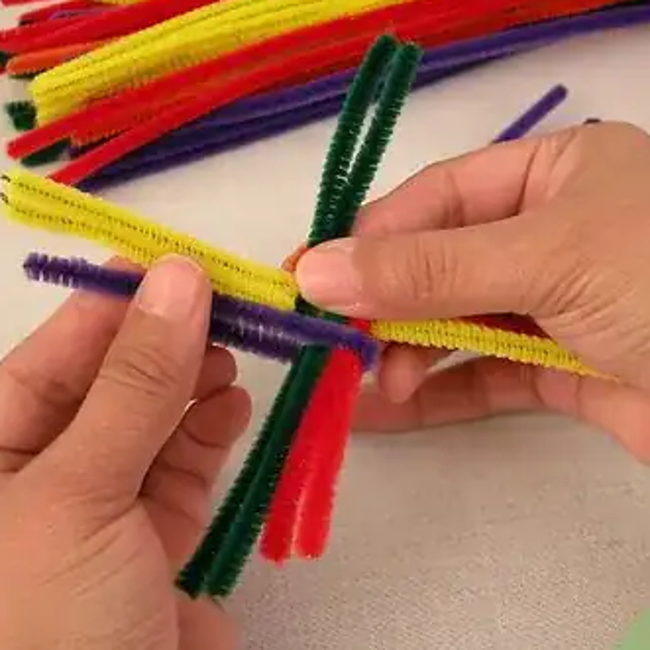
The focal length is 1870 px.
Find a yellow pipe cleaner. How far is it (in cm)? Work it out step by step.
Position in the image: (244, 275)
Opposite edges: (2, 193), (586, 370)
Span in pixels = sqrt((586 - 2)**2 + (370 - 193)**2) = 610 px
Actual span ~ 15.0 cm
Distance from the camera = focal length * actual span / span in pixels = 1870 * 15.0 / 610 = 46.0 cm
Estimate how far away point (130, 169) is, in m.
0.566
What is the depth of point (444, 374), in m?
0.534
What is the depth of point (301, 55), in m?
0.573
